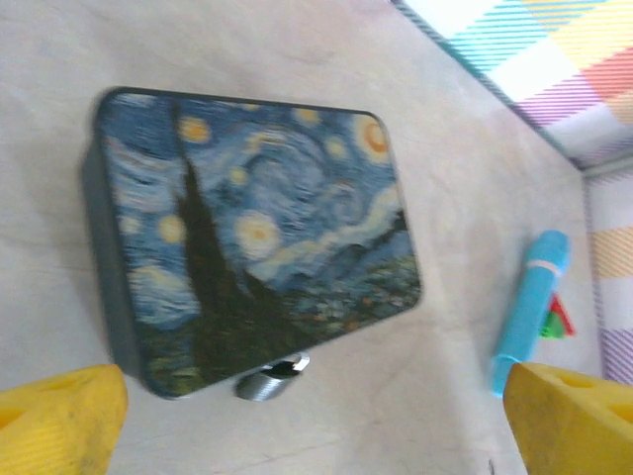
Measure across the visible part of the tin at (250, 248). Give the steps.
Actual size ≈ 12.7 cm
Edges: (216, 96), (276, 361)
Size in the image = sqrt((276 - 216)^2 + (361 - 96)^2) = 272 px
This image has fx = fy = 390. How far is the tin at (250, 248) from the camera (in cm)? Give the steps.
Depth = focal length * actual size / size in the image = 390 * 12.7 / 272 = 18.2 cm
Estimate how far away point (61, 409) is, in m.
0.071
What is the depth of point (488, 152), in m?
0.496
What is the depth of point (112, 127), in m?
0.153
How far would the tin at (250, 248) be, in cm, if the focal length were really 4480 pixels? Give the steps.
Depth = focal length * actual size / size in the image = 4480 * 12.7 / 272 = 209.2 cm
